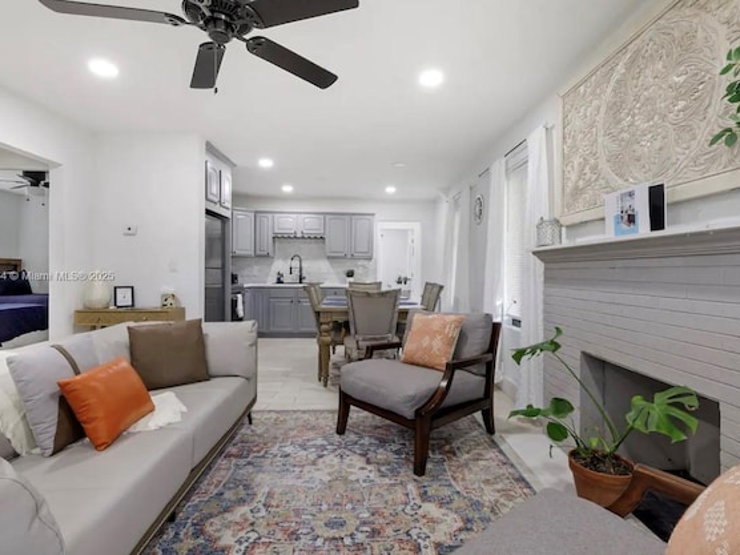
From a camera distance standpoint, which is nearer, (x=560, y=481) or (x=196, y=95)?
(x=560, y=481)

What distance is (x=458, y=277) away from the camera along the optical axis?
216 inches

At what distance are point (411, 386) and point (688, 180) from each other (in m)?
1.71

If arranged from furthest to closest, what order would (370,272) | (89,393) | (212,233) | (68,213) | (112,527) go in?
1. (370,272)
2. (212,233)
3. (68,213)
4. (89,393)
5. (112,527)

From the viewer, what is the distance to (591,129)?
2346 mm

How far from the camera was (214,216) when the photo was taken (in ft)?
16.1

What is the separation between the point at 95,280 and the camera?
3.95 meters

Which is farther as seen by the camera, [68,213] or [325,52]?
[68,213]

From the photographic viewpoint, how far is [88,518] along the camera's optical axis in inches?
44.9

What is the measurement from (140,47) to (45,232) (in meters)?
5.21

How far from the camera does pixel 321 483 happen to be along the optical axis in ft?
6.92

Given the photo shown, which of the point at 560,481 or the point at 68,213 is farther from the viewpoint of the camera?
the point at 68,213

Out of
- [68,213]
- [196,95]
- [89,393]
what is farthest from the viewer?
[68,213]

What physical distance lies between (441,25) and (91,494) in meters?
2.62

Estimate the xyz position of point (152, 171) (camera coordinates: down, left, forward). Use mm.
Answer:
(-1101, 2248, 4031)

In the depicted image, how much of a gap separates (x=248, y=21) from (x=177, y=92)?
5.55 ft

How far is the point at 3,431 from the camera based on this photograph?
148cm

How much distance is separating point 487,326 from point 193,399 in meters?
1.92

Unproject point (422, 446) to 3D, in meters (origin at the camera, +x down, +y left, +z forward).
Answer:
(0.97, -0.30, 2.20)

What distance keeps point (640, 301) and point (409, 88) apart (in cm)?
210

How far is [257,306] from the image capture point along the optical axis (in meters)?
6.70

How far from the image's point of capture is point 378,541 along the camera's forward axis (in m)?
1.67

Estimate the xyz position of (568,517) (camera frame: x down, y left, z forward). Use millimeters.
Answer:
(689, -573, 1103)
